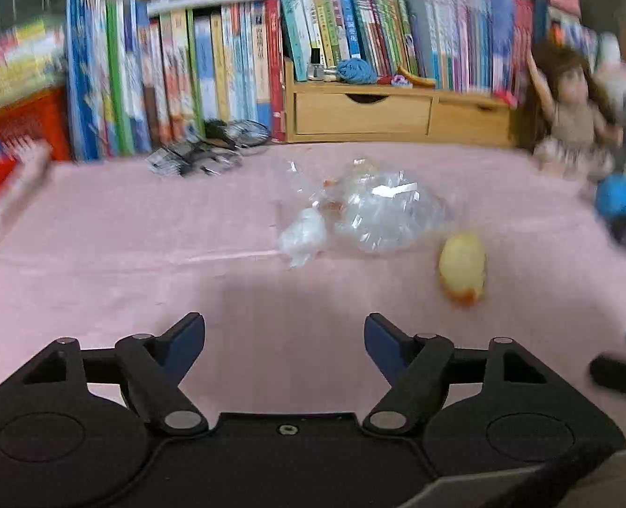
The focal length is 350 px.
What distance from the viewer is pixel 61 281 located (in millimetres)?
251

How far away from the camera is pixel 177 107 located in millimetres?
514

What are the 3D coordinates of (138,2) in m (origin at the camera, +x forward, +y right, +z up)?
(0.387, -0.264, 0.387)

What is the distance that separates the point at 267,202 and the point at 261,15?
0.323 meters

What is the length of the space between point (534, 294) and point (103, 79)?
0.632m

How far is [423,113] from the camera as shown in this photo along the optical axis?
21.66 inches

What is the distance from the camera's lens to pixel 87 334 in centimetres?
21.0

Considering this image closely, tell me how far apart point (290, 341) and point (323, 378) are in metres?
0.036

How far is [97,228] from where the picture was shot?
320mm

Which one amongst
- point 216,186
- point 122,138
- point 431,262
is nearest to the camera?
point 431,262

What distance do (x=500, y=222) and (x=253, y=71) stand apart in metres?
0.424

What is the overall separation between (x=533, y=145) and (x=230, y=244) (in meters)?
0.576

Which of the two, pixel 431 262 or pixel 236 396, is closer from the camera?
pixel 236 396

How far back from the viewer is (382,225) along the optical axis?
250mm

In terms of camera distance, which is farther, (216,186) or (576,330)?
(216,186)

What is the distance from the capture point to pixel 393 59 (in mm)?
549

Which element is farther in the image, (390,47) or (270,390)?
(390,47)

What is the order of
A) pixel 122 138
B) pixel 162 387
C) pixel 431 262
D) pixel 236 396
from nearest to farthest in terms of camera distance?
pixel 162 387, pixel 236 396, pixel 431 262, pixel 122 138

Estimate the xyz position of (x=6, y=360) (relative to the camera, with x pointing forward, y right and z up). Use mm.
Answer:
(176, -224, -84)

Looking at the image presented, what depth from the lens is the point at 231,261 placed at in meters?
0.284

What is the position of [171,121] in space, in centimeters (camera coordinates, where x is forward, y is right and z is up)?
(52.2, -23.5, 22.1)

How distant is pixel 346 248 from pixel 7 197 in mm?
447

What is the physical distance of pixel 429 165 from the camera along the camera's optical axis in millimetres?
464
